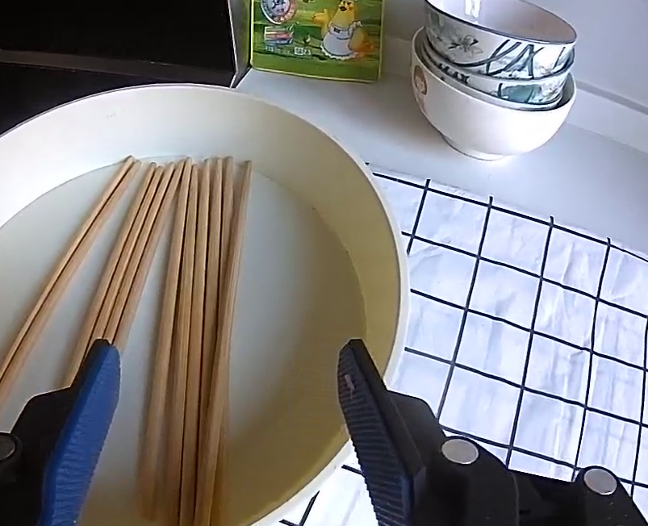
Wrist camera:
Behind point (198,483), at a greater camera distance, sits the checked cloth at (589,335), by 8.7 cm.
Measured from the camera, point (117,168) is 32.8 cm away.
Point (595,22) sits 35.4 cm from the camera.
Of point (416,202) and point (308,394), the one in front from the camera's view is point (308,394).
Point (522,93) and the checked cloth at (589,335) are 16.5 cm apart.
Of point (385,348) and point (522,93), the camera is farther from point (522,93).
